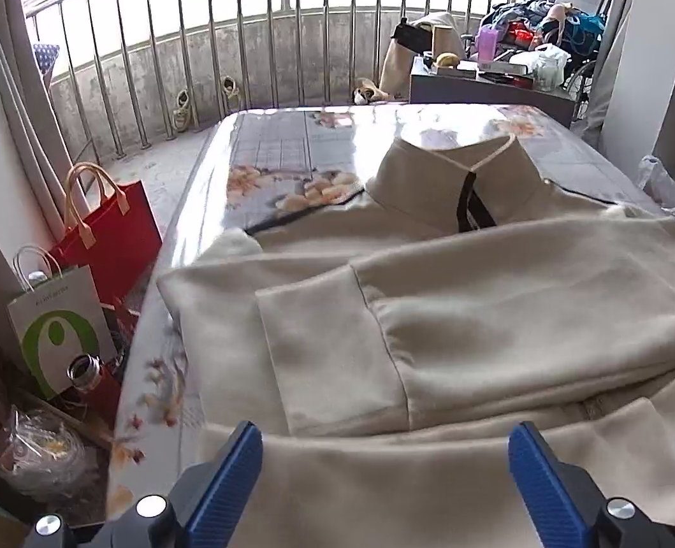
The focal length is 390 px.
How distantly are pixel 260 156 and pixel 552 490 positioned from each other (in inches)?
18.60

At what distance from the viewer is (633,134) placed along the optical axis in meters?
1.16

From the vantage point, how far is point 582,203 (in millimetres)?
343

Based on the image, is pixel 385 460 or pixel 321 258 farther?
pixel 321 258

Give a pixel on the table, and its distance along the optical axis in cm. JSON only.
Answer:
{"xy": [278, 149], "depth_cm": 48.7}

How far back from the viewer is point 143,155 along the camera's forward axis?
5.979 feet

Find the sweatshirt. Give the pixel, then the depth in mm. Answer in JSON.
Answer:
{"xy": [508, 310], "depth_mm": 223}

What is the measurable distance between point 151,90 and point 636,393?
7.354 ft

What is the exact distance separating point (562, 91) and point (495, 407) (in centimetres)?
131.5

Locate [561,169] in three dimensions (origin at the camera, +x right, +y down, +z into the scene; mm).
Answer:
(287, -147, 444)

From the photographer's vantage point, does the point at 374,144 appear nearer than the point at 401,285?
No

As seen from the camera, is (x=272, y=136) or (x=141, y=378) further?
(x=272, y=136)

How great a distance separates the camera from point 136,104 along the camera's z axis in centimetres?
176.5

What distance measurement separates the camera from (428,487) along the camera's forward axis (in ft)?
0.53

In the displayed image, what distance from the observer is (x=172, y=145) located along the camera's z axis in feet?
6.07

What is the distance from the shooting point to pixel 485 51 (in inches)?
47.49

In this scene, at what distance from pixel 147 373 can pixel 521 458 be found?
23.3 centimetres

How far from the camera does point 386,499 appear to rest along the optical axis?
161 millimetres

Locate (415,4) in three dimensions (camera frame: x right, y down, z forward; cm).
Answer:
(38.4, -156.8, 183.5)
